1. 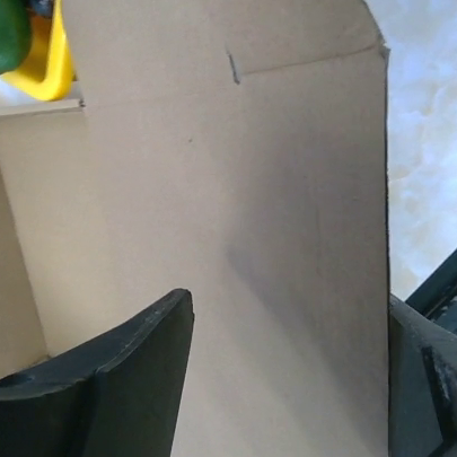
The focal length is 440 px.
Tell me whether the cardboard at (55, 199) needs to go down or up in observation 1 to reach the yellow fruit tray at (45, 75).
up
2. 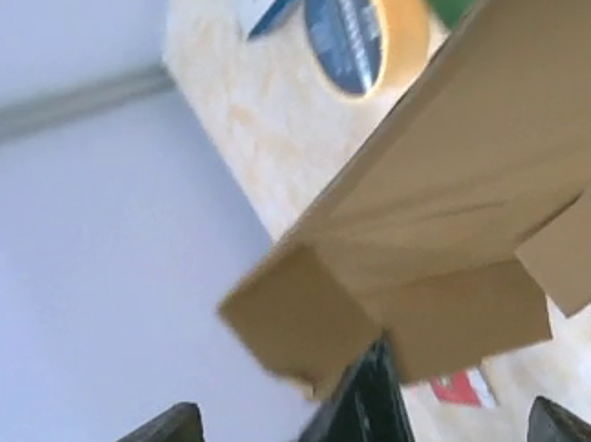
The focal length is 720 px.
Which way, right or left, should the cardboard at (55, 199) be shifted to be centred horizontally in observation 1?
right
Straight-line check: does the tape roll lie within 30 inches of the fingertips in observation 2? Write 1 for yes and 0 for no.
1
